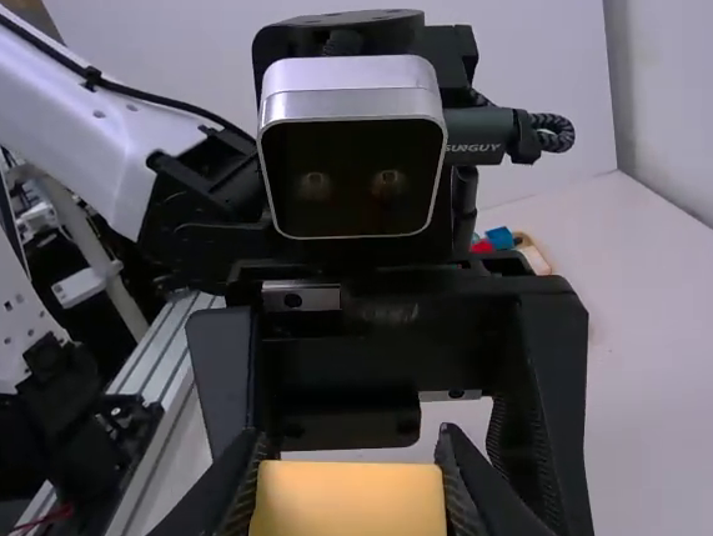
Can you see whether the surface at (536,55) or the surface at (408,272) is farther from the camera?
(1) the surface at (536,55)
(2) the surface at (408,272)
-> 1
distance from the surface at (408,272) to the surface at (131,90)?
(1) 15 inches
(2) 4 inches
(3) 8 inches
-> 3
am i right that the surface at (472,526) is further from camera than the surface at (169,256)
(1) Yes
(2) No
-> 2
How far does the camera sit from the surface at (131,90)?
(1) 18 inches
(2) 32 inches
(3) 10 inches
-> 3
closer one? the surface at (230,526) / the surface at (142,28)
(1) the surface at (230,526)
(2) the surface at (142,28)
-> 1
